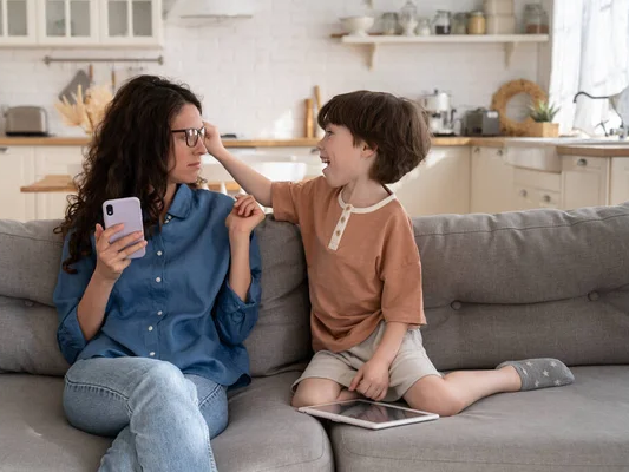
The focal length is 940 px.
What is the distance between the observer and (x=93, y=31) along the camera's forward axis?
21.3 ft

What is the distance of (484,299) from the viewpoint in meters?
2.28

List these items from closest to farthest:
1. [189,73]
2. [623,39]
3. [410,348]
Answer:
[410,348], [623,39], [189,73]

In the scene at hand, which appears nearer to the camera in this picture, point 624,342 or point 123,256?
point 123,256

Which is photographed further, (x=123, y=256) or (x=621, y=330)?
(x=621, y=330)

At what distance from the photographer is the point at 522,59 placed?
6945 mm

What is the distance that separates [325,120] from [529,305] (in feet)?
2.22

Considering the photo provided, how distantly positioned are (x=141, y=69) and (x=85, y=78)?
405 millimetres

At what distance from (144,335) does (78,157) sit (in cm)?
461

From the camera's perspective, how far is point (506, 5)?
6763 mm

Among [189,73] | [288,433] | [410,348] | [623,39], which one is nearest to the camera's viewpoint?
[288,433]

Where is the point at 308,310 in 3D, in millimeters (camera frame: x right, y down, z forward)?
(-14, 181, 2268)

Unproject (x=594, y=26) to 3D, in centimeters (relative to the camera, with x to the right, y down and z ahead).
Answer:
(162, -121, 547)

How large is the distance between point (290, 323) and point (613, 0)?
12.1 ft

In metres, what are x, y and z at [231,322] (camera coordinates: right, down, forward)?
(-0.18, 0.19, 2.07)

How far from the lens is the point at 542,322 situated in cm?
230

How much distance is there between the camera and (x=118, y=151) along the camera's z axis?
209 centimetres

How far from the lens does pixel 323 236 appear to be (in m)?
2.17

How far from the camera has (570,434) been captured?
1789 millimetres

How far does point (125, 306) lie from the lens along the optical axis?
203cm

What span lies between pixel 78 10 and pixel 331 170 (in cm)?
486

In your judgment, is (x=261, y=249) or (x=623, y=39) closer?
(x=261, y=249)

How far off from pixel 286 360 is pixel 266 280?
197 mm
